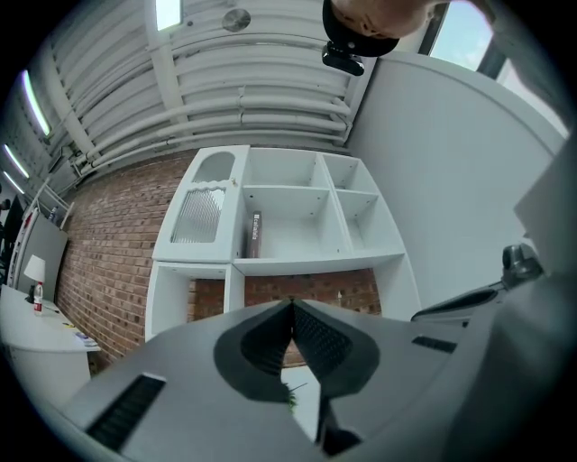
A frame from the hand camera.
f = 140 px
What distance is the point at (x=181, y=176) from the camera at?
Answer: Roughly 96.4 cm
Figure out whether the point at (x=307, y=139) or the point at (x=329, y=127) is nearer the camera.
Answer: The point at (x=329, y=127)
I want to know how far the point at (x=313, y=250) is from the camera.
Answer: Roughly 70.1 cm
